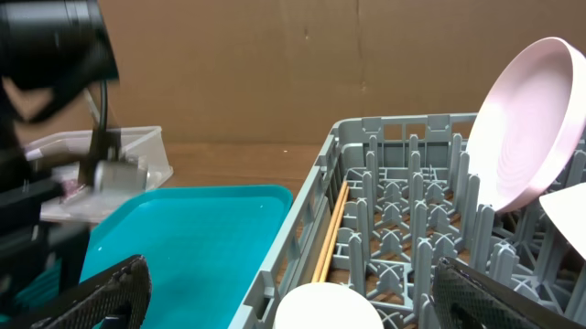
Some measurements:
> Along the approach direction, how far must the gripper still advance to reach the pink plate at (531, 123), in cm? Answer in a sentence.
Projected onto the approach axis, the distance from the fingertips to the pink plate at (531, 123) comes to 22 centimetres.
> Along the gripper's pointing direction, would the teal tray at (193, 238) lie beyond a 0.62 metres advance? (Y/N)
N
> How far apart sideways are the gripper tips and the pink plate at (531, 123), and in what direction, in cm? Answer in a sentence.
Seen from the wrist camera, the pink plate at (531, 123) is offset from the fingertips by 25 centimetres right.
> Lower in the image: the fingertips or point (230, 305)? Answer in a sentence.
Point (230, 305) is lower in the image.
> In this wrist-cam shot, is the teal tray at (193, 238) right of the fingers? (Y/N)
N
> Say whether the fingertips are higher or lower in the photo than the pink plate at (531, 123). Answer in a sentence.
The fingertips are lower in the photo.
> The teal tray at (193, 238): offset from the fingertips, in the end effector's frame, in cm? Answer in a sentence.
The TCP reaches the teal tray at (193, 238) after a tool-frame translation of 14 centimetres left, 20 centimetres down and 26 centimetres forward.
